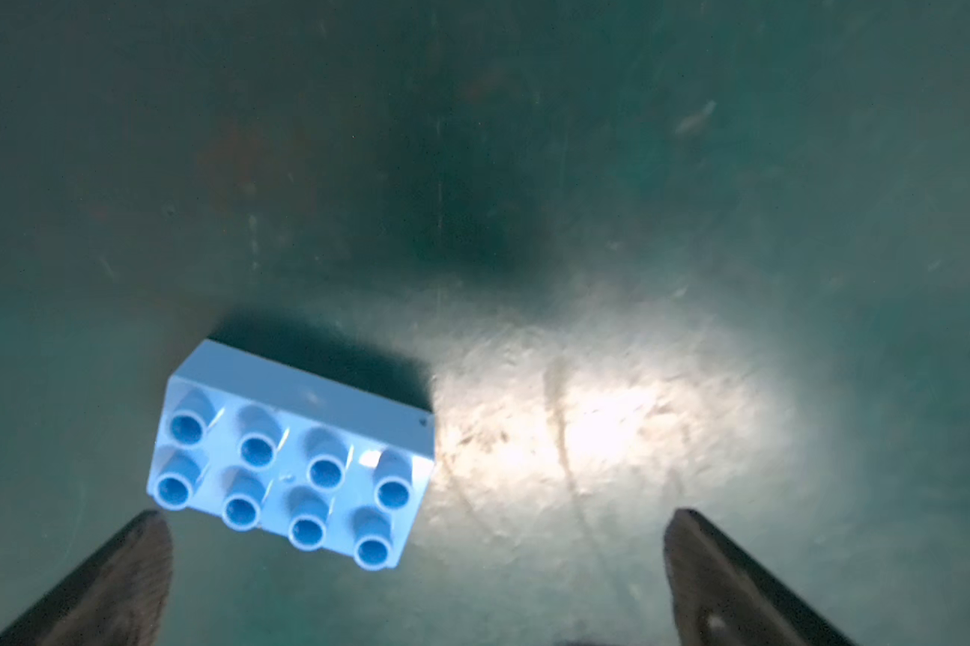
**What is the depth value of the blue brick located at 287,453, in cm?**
It's 11.3 centimeters away.

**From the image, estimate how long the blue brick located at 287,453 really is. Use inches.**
2.3 inches.

